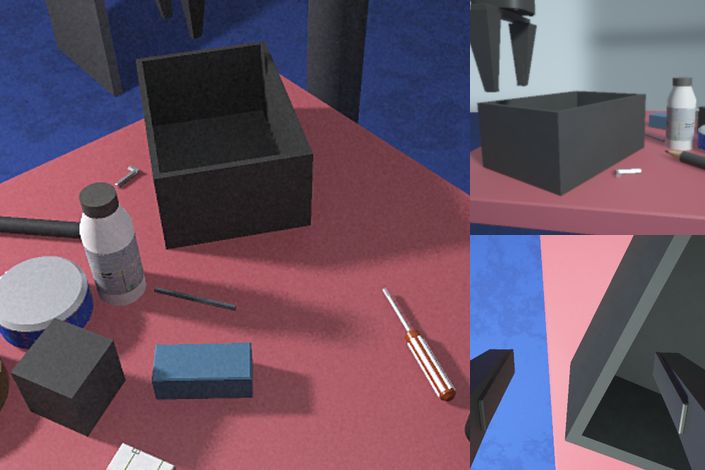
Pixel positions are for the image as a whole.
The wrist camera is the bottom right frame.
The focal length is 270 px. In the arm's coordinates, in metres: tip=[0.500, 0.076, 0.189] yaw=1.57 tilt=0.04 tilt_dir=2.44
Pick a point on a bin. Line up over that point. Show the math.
Bin: pixel (696, 315)
Going straight down, the gripper lands at: (582, 297)
Gap right in the image: about 0.092 m
Gap up in the image: about -0.012 m
Image right, in the arm's axes = (cos(yaw), sin(yaw)) = (cos(1.57), sin(1.57)) = (0.001, 1.000)
Image up, in the arm's axes = (-sin(yaw), cos(yaw)) = (-1.000, 0.001)
Move = gap right * image right + gap up * image up = 0.092 * (0.001, 1.000) + (-0.012) * (-1.000, 0.001) = (0.012, 0.092) m
New position = tip + move = (0.500, 0.076) + (0.012, 0.092) = (0.512, 0.168) m
Distance to move = sqrt(0.012^2 + 0.092^2) = 0.093 m
Already lined up (within 0.02 m)? 0.093 >= 0.02, so no
